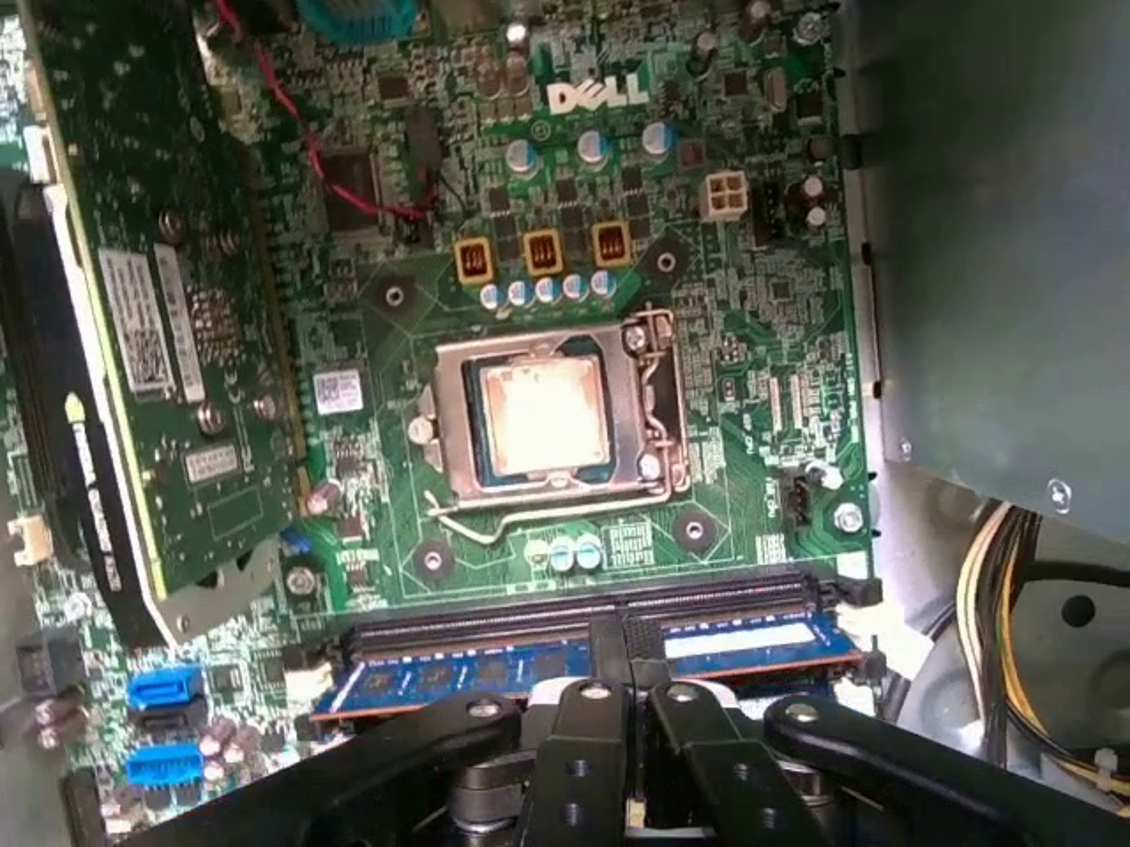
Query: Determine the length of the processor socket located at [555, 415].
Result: Best guess, 7.4 cm.
